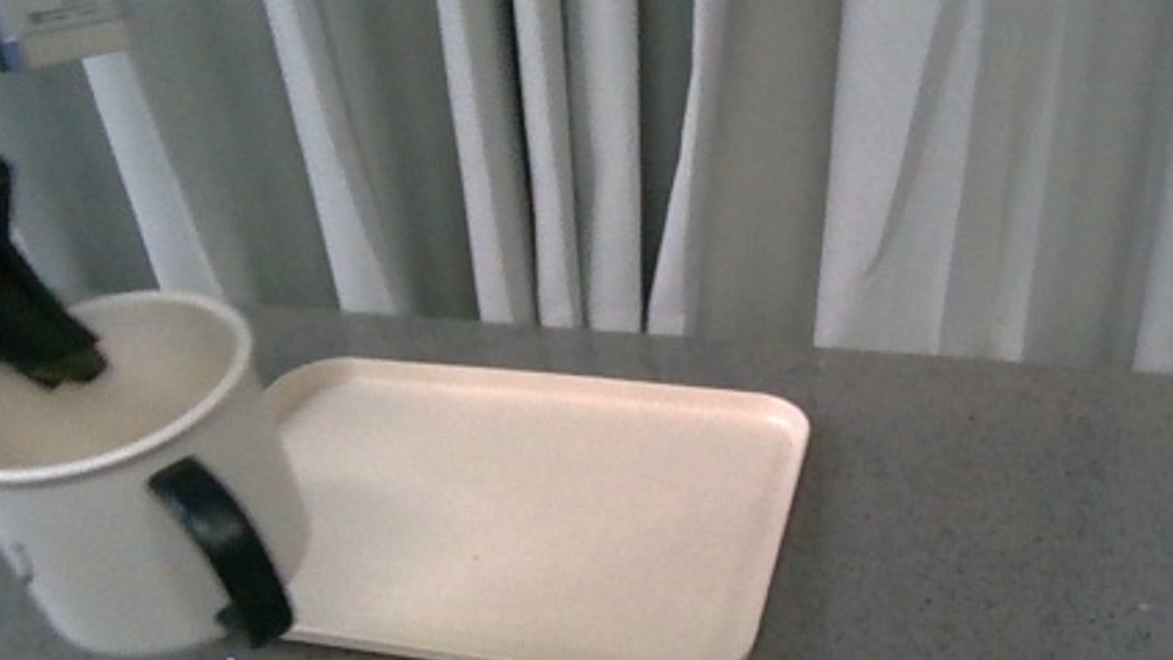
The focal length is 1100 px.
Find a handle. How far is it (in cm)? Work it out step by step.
Position in the image: (258, 608)
Edges: (179, 463), (270, 640)
Apparent size = √((270 − 179)² + (640 − 463)²) = 199 px
Physical size ≈ 6.8 cm
Distance from the camera = focal length × physical size ÷ apparent size = 1100 × 6.8 ÷ 199 = 37.6 cm
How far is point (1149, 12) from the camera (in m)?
0.55
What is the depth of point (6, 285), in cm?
35.2
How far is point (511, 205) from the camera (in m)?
0.67
